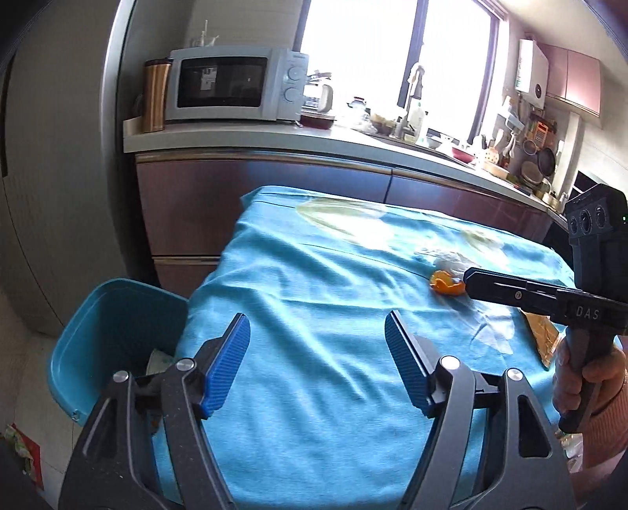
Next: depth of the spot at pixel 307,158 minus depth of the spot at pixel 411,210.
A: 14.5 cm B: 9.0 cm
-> A
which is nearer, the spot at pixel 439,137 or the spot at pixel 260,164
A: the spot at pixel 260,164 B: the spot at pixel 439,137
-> A
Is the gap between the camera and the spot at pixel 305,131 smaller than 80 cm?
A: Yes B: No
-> A
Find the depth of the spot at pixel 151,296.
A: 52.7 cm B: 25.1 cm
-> B
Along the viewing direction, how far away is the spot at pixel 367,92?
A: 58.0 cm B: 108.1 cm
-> B
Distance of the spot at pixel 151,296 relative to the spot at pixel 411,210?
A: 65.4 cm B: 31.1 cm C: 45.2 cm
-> C
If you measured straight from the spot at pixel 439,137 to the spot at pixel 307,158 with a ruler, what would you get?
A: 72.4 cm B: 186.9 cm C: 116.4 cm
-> C
